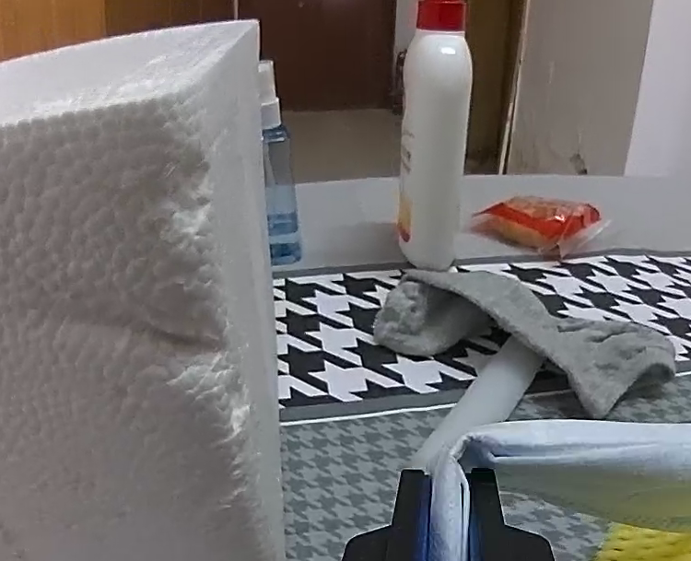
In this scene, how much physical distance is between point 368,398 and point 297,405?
33 millimetres

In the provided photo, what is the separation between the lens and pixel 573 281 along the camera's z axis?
1.122 ft

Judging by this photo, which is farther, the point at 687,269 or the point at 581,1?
the point at 581,1

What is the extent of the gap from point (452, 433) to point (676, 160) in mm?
1418

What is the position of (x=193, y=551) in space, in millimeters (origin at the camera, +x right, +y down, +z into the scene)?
(-43, 70, 136)

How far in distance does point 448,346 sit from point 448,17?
18.6cm

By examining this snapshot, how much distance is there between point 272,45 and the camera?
3.537 metres

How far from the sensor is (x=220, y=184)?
0.115 m

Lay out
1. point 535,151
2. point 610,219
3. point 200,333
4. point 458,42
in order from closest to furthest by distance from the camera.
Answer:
point 200,333 → point 458,42 → point 610,219 → point 535,151

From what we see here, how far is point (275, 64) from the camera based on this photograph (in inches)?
141.84

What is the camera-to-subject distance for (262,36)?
3.501m

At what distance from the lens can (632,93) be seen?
4.092ft

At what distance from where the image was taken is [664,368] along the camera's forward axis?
9.41 inches

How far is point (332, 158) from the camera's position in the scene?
2.901 meters

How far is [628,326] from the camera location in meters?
0.273

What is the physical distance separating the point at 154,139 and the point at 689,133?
1.548 meters

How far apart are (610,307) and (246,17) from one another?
12.030ft

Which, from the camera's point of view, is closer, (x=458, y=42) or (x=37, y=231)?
(x=37, y=231)

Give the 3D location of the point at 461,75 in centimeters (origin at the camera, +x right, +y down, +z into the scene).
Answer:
(6.1, -11.6, 30.0)

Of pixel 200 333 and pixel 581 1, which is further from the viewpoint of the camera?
pixel 581 1

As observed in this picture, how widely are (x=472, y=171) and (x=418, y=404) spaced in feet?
8.514

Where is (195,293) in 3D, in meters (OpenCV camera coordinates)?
(-0.028, 0.002, 0.103)

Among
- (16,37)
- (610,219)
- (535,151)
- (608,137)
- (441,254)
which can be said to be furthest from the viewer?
(535,151)
